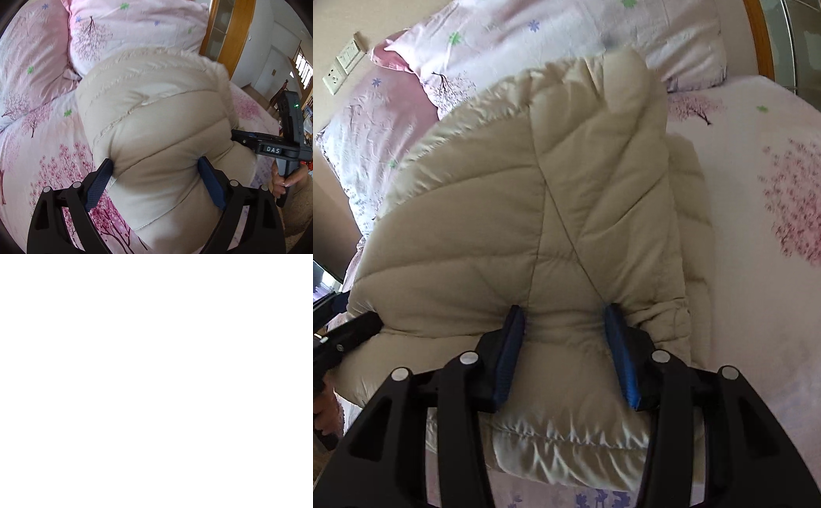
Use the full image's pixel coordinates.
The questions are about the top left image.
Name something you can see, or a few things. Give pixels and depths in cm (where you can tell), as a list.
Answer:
- flowered sheet (39, 156)
- beige puffy quilted jacket (160, 121): 11.3 cm

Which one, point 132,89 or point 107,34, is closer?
point 132,89

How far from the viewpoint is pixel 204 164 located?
0.095 m

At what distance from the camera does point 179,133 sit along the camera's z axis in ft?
0.355

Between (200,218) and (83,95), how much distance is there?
8.51 inches

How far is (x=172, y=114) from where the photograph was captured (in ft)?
0.381

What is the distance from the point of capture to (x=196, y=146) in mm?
108

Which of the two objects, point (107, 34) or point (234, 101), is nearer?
point (107, 34)

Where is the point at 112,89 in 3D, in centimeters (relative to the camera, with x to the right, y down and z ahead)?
(-5.4, -4.7, 13.7)

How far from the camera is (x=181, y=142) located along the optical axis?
10.5 cm

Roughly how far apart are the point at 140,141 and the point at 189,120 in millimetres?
51

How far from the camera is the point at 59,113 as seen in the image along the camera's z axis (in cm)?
22.5

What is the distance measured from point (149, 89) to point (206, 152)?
91 millimetres

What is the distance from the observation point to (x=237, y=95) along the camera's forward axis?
40.1 centimetres

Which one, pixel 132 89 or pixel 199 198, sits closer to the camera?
pixel 199 198

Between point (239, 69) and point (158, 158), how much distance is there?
6.580ft

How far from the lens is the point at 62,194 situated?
55mm

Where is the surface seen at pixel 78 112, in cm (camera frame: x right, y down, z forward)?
(-18.0, -3.4, 23.7)
